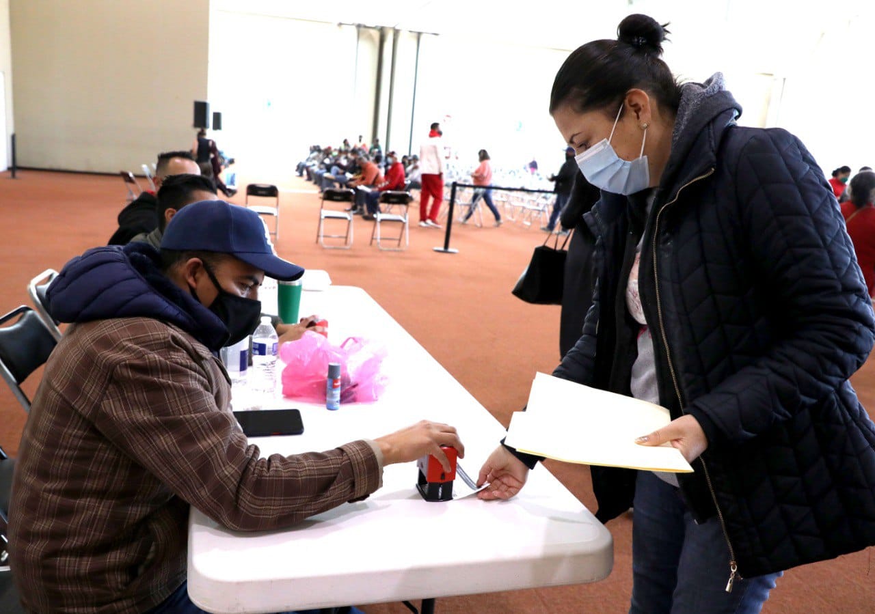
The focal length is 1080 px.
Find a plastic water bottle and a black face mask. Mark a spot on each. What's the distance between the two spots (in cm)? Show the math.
Plastic water bottle: pixel (264, 359), depth ~ 235.4 cm
Black face mask: pixel (234, 311), depth ~ 195.5 cm
Difference across the image ~ 10.7 cm
Depth difference = 235.4 - 195.5 = 39.9 cm
Total distance = sqrt(difference across the image**2 + depth difference**2) = sqrt(10.7**2 + 39.9**2) = 41.3 cm
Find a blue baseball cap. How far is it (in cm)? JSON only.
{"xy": [227, 235], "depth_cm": 191.0}
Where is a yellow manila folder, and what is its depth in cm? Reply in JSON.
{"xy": [590, 427], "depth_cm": 167.1}
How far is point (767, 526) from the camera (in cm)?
167.7
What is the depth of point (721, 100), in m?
1.707
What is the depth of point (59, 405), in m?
1.756
